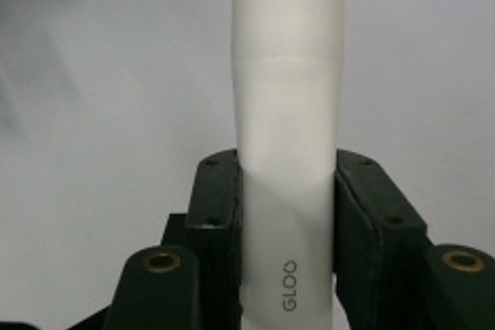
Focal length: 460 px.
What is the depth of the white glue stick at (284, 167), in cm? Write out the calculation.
Physical size ≈ 1.8 cm
Opposite edges: (242, 167), (335, 167)
Size in the image = 335 - 242 = 93 px
Depth = focal length × physical size / size in the image = 460 × 1.8 / 93 = 8.9 cm
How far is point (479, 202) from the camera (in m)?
0.189
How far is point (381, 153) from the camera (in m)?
0.203
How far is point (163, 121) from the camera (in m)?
0.221
